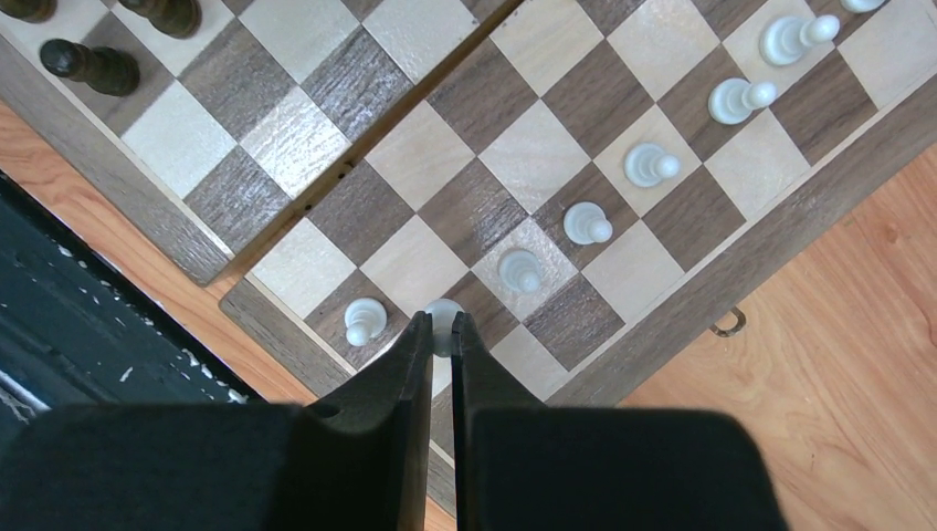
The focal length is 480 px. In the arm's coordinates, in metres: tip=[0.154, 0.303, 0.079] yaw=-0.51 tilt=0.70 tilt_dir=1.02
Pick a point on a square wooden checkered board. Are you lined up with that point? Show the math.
Square wooden checkered board: at (587, 80)
Going straight down, the gripper lands at: (445, 297)
Gap right in the image ≈ 0.051 m
Gap up in the image ≈ 0.080 m
Image right, in the arm's axes = (cos(yaw), sin(yaw)) = (cos(-0.51), sin(-0.51)) = (0.873, -0.488)
Image up, in the arm's axes = (-sin(yaw), cos(yaw)) = (0.488, 0.873)
Move = gap right × image right + gap up × image up = 0.051 × (0.873, -0.488) + 0.080 × (0.488, 0.873) = (0.084, 0.045) m
New position = tip + move = (0.154, 0.303) + (0.084, 0.045) = (0.238, 0.348) m
Length of the move = √(0.084² + 0.045²) = 0.095 m
Lined up (within 0.02 m)? 0.095 ≥ 0.02, so no
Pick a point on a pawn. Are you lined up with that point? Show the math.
Pawn: at (102, 66)
Going straight down, the gripper lands at: (445, 297)
Gap right in the image ≈ -0.110 m
Gap up in the image ≈ 0.082 m
Image right, in the arm's axes = (cos(yaw), sin(yaw)) = (cos(-0.51), sin(-0.51)) = (0.873, -0.488)
Image up, in the arm's axes = (-sin(yaw), cos(yaw)) = (0.488, 0.873)
Move = gap right × image right + gap up × image up = -0.110 × (0.873, -0.488) + 0.082 × (0.488, 0.873) = (-0.056, 0.125) m
New position = tip + move = (0.154, 0.303) + (-0.056, 0.125) = (0.098, 0.428) m
Length of the move = √((-0.056)² + 0.125²) = 0.137 m
Lined up (within 0.02 m)? 0.137 ≥ 0.02, so no
